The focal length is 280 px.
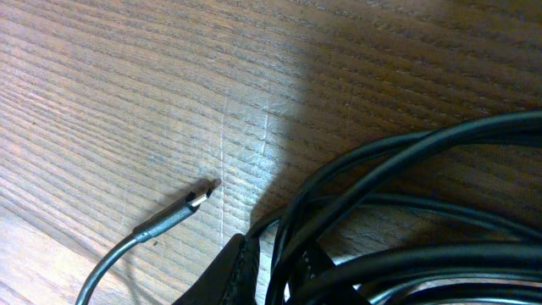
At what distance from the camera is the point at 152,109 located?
0.098 m

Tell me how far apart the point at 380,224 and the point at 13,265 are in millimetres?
216

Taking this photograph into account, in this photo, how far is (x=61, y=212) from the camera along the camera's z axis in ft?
0.444

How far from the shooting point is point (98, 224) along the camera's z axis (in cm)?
12.9

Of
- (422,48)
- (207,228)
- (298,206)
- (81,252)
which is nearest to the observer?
(422,48)

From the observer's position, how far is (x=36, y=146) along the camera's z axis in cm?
12.5

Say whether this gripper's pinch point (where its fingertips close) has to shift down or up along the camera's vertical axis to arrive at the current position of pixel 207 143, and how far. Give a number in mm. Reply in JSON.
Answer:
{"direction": "up", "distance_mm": 37}

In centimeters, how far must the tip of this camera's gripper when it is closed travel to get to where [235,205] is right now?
2.0

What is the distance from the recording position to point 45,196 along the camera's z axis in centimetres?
13.5

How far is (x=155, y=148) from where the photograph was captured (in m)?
0.103

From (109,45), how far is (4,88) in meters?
0.066

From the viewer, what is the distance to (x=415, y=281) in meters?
0.081

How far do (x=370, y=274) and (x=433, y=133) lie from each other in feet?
0.126

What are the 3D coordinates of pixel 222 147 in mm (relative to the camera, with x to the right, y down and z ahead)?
(-17, -2, 94)

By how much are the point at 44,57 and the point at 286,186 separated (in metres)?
0.107

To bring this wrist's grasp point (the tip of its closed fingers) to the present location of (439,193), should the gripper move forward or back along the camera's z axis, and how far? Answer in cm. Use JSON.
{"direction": "back", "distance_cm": 1.9}

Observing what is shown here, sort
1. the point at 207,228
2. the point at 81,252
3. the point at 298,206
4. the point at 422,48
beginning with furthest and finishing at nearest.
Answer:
the point at 81,252 → the point at 207,228 → the point at 298,206 → the point at 422,48

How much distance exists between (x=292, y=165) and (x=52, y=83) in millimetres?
103

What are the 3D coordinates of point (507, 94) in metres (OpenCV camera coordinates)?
(0.055, -0.014, 0.064)

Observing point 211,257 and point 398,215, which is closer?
point 398,215

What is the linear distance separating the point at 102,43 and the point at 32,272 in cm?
15.5

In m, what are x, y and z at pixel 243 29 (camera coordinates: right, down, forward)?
(-0.009, -0.036, 0.079)

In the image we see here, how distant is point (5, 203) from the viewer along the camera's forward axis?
149mm

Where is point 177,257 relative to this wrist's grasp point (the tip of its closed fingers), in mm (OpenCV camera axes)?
(-41, 11, 23)

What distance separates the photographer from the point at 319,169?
0.084 m

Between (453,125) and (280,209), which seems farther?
(280,209)

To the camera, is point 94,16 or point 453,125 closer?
point 453,125
